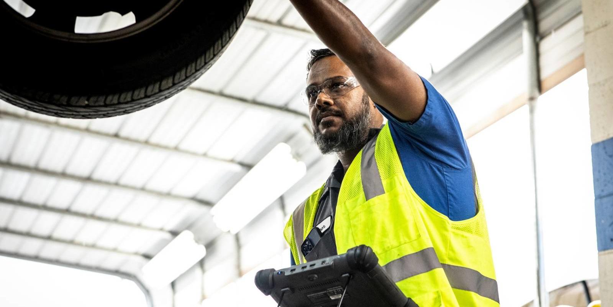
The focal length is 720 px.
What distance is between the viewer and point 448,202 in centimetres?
209

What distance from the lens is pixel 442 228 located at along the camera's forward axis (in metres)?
2.02

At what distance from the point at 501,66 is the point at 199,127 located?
3.81 metres

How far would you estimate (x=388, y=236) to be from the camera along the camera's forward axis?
2.02 m

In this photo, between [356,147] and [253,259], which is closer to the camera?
[356,147]

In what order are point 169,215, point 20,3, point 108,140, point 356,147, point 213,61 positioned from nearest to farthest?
1. point 213,61
2. point 356,147
3. point 20,3
4. point 108,140
5. point 169,215

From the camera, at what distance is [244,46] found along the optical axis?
23.5 feet

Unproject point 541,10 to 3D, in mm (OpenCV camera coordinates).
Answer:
(1811, -1102, 5582)

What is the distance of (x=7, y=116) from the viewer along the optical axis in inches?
314

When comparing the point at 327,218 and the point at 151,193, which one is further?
the point at 151,193

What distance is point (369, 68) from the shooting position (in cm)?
207

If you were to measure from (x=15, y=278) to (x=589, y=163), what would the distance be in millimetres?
9480

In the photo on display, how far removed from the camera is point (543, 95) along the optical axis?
538 centimetres

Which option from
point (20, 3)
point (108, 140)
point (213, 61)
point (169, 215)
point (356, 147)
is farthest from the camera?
point (169, 215)

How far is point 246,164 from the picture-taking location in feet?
29.7

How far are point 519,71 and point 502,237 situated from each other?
1.31 meters

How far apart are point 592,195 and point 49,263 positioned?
31.0ft

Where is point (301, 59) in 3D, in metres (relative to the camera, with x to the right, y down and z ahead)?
(-0.05, -0.94, 7.29)

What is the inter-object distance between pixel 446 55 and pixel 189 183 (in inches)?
181

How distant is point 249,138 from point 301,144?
2.13 ft

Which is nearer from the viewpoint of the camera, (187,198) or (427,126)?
(427,126)

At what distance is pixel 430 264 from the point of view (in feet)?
6.26

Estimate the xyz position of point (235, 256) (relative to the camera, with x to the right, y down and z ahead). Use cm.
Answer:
(-98, 142, 1003)
